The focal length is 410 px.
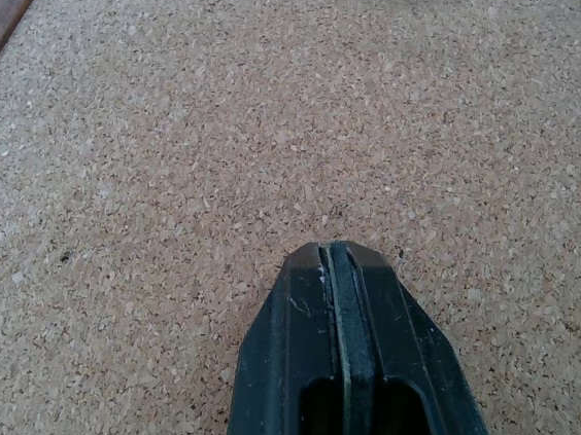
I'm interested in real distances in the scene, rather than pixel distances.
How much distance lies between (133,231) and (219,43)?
0.074 meters

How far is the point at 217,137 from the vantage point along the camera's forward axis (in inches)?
4.92

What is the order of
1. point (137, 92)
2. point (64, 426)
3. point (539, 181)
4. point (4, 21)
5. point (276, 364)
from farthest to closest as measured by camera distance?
1. point (4, 21)
2. point (137, 92)
3. point (539, 181)
4. point (64, 426)
5. point (276, 364)

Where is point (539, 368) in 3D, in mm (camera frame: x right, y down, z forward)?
(58, 35, 93)

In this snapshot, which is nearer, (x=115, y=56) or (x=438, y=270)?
(x=438, y=270)

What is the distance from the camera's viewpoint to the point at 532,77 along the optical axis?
0.128m

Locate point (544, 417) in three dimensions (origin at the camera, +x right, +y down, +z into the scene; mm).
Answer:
(56, 45, 89)

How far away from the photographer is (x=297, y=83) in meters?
0.132

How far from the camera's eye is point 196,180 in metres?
0.119

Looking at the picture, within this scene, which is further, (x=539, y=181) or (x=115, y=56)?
(x=115, y=56)

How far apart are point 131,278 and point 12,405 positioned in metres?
0.039

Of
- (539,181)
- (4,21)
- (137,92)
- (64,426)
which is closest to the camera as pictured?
(64,426)

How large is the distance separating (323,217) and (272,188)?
0.056 ft

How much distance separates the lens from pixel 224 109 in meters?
0.130

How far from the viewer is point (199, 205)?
115 millimetres

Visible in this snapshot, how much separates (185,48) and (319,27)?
4.8 cm

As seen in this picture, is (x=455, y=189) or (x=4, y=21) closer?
(x=455, y=189)

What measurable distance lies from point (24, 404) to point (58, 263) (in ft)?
0.116

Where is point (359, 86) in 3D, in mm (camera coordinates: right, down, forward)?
(22, -42, 130)

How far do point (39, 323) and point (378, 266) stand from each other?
8.7 centimetres

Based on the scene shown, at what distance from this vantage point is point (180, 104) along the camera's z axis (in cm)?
13.2

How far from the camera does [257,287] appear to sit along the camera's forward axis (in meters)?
0.103

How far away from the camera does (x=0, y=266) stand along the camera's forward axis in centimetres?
11.1
